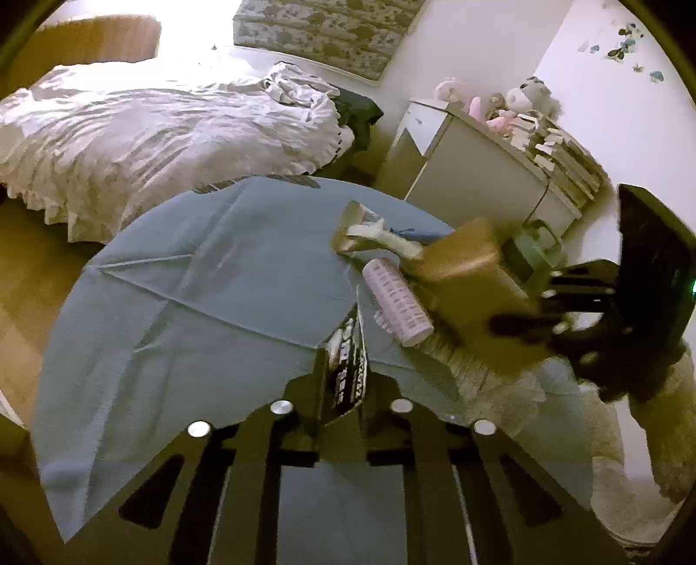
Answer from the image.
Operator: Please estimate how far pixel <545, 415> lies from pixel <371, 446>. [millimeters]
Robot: 270 mm
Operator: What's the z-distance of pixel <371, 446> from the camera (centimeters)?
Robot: 6.6 cm
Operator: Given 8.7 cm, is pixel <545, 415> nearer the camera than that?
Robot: no
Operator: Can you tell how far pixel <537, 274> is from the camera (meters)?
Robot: 0.602 m
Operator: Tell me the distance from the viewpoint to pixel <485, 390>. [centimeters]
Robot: 19.7 cm
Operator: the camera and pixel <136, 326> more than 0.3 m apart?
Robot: no
